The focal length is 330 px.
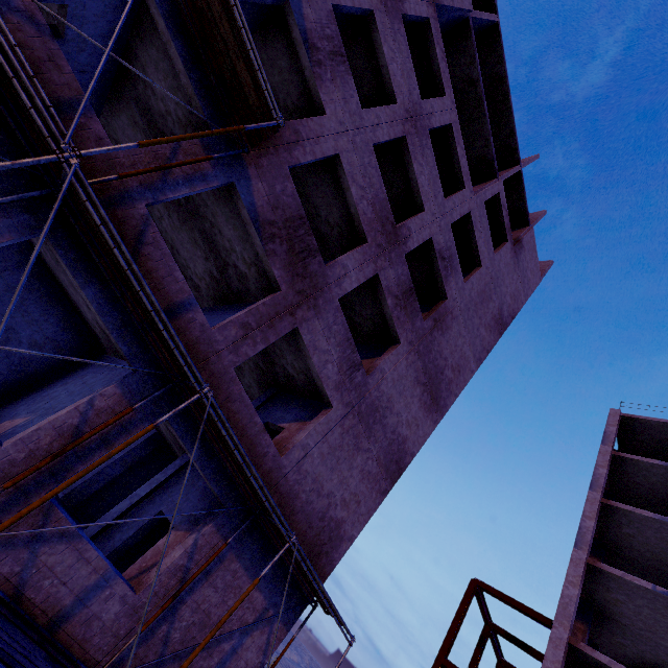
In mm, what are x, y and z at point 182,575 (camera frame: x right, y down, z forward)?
(-3385, 5386, 7445)

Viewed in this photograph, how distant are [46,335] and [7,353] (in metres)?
1.15

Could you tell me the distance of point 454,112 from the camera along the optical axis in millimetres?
15312

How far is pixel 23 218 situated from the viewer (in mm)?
5609

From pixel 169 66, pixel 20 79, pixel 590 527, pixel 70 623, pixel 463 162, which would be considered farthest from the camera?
pixel 590 527

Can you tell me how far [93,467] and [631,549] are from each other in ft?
91.9

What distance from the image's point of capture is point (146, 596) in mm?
6965

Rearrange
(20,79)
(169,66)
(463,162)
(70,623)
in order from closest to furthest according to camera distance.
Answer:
(20,79) → (70,623) → (169,66) → (463,162)

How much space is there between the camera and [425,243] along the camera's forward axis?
15.1m

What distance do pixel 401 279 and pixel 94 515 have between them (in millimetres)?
14949

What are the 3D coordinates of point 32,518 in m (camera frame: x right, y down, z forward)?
(-5.18, 3.17, 5.75)

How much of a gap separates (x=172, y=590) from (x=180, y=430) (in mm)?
3484

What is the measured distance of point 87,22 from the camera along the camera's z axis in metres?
7.83

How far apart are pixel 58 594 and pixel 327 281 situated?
8932 mm

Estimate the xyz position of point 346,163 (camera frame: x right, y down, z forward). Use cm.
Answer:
(38, -546, 1068)

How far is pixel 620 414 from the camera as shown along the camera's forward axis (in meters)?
24.2

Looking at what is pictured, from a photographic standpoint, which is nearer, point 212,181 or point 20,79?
point 20,79

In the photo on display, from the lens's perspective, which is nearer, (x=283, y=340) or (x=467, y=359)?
(x=283, y=340)

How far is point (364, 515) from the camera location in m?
11.6

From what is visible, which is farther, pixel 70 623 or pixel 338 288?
pixel 338 288

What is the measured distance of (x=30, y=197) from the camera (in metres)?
5.66

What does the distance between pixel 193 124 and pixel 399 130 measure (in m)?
7.48

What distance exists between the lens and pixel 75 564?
242 inches
